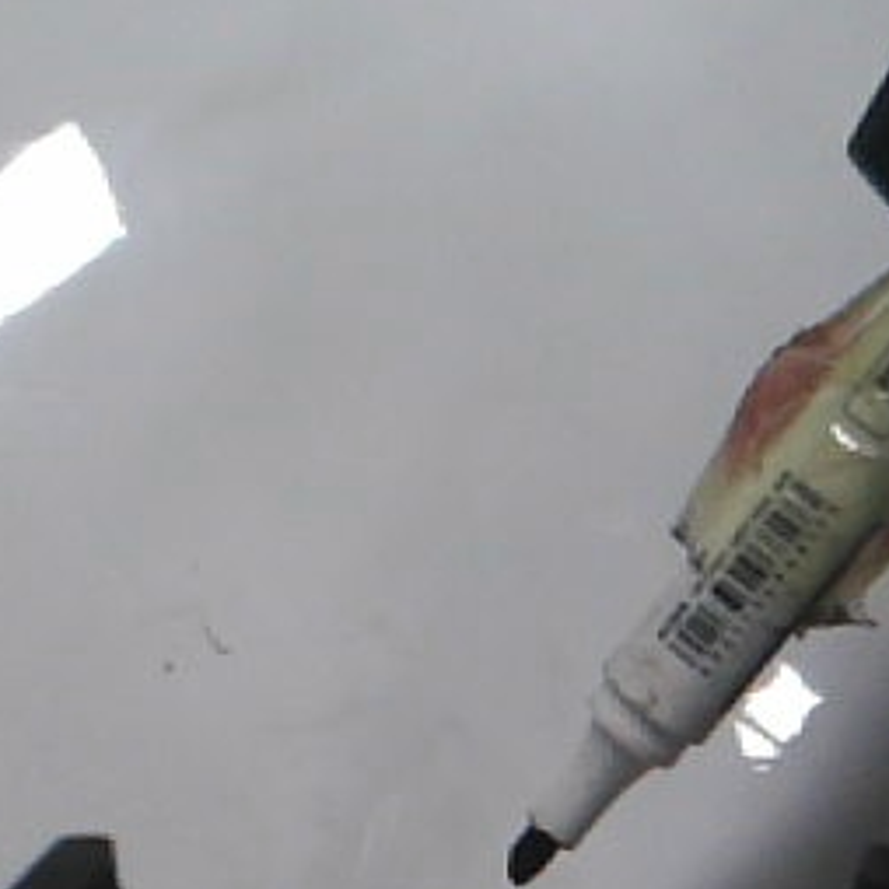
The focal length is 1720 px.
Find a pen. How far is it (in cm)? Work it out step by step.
Pixel: (855, 428)
Endpoints: (686, 506), (847, 618)
Apparent span = √((847 − 686)² + (618 − 506)²) = 196 px
True span ≈ 2.1 cm
Depth = focal length × true span / apparent span = 1720 × 2.1 / 196 = 18.4 cm
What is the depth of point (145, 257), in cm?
29.0
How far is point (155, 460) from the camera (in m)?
0.273
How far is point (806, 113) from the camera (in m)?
0.360
